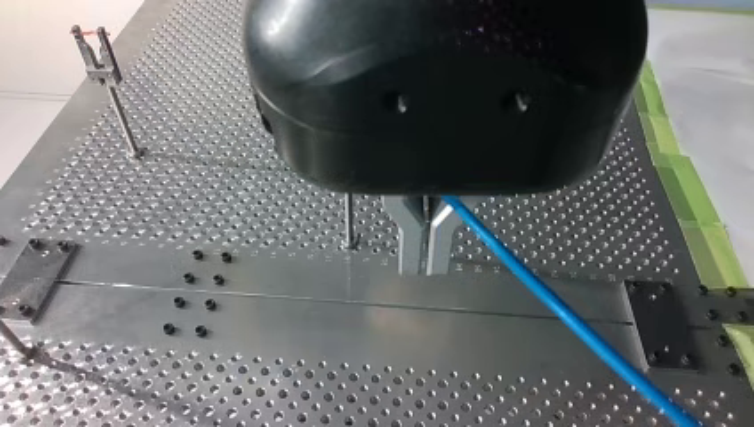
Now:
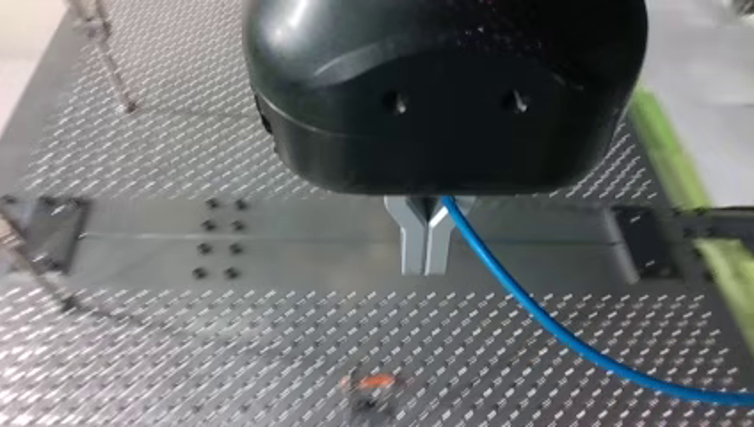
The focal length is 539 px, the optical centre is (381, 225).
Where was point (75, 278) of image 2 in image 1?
[44, 327]
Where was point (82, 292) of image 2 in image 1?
[48, 342]
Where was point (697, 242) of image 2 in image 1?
[726, 328]
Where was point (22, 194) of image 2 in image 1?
[15, 236]
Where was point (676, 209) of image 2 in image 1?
[703, 287]
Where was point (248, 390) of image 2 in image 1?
out of view
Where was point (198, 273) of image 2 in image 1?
[169, 328]
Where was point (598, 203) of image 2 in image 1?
[613, 277]
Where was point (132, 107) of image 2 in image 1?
[142, 152]
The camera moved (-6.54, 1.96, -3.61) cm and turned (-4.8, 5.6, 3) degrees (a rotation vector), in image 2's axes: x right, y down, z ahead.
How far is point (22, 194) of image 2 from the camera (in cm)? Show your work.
Match in image 1: (15, 236)
Lens distortion: small
Corrected for the turn = (15, 236) rotated by (4.8, -5.6, -3) degrees = (-68, 212)
Shift in x = -68 − 22 = -90 px
Pixels from centre = -68 − 381 = -449 px
Depth = (focal length × move right − pixels from centre × move ahead) / shift = (539 × (-6.54) − (-449) × (-3.61)) / (-90) = (-3525.06 − 1620.89) / (-90) = -5145.95 / (-90) = 57.2 cm
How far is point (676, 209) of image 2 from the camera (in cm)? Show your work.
Match in image 1: (703, 287)
Lens distortion: small
Corrected for the turn = (703, 287) rotated by (4.8, -5.6, -3) degrees = (635, 225)
Shift in x = 635 − 676 = -41 px
Pixels from centre = 635 − 381 = 254 px
Depth = (focal length × move right − pixels from centre × move ahead) / shift = (539 × (-6.54) − 254 × (-3.61)) / (-41) = (-3525.06 − (-916.94)) / (-41) = -2608.12 / (-41) = 63.6 cm
